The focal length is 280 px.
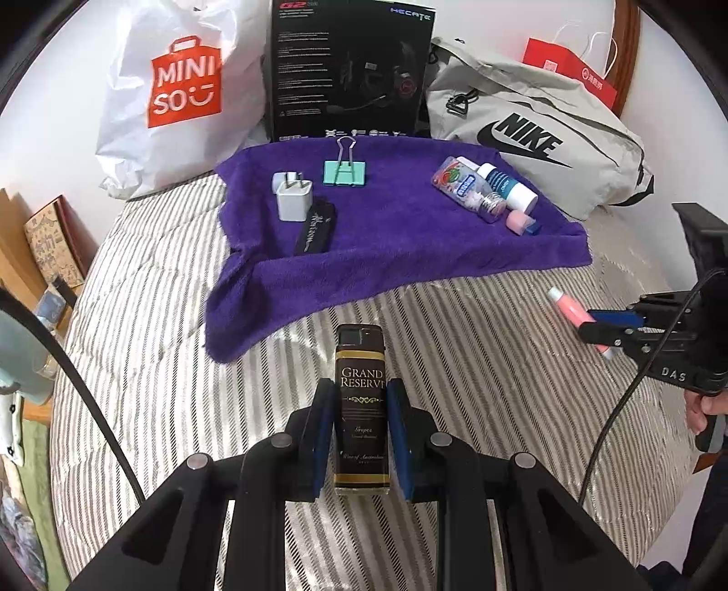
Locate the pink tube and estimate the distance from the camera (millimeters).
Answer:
(567, 309), 189 millimeters

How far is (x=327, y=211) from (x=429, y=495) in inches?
8.48

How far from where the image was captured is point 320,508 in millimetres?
116

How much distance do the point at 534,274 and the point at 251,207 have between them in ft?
0.851

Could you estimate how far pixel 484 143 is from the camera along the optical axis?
317 millimetres

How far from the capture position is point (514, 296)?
0.681 feet

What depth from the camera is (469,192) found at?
0.248 metres

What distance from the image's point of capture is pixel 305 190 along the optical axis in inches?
8.37

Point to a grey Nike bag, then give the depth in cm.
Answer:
(537, 132), 26.4 cm

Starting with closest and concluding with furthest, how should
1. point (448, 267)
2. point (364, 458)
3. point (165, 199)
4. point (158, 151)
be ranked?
point (364, 458) < point (448, 267) < point (158, 151) < point (165, 199)

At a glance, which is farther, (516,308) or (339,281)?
(516,308)

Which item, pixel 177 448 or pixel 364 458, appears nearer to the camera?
pixel 364 458

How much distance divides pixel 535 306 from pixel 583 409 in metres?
0.097

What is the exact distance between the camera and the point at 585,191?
273mm

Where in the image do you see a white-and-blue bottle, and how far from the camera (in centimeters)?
(508, 187), 25.9 centimeters

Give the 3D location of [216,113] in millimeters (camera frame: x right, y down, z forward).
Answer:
(-156, -221, 216)

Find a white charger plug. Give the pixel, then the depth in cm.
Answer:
(294, 198), 21.1 cm

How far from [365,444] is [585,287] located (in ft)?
0.929

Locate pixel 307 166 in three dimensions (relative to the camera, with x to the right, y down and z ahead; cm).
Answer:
(-5.8, -16.6, 27.5)

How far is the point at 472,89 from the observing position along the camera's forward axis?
0.287m

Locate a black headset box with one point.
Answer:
[351,68]

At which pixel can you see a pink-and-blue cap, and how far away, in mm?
[523, 223], 237 mm

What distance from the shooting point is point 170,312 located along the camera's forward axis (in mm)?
175
